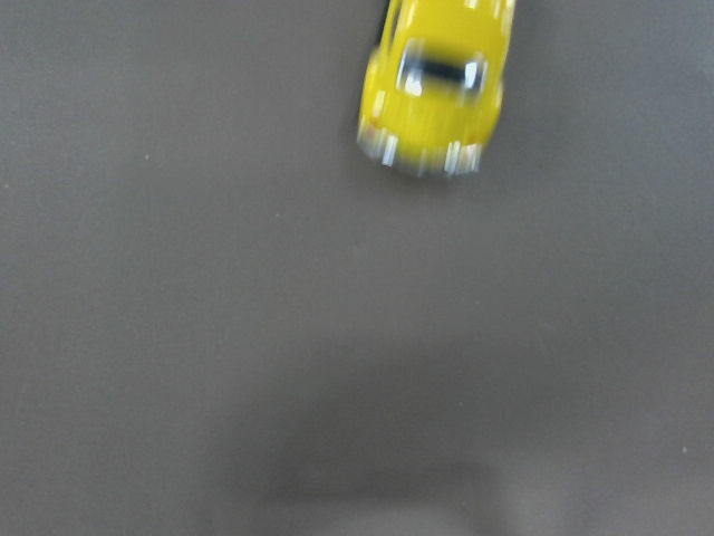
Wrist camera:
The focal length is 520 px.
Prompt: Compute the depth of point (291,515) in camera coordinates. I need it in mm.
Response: 154mm

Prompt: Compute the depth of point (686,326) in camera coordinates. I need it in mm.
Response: 187mm

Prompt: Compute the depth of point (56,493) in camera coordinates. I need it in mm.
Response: 147mm

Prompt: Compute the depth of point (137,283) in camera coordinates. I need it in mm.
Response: 165mm

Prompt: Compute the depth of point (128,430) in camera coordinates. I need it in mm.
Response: 154mm

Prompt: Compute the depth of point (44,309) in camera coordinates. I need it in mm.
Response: 159mm

